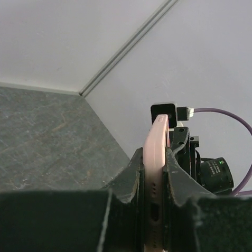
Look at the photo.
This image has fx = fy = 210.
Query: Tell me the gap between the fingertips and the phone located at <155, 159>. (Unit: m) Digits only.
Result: 0.039
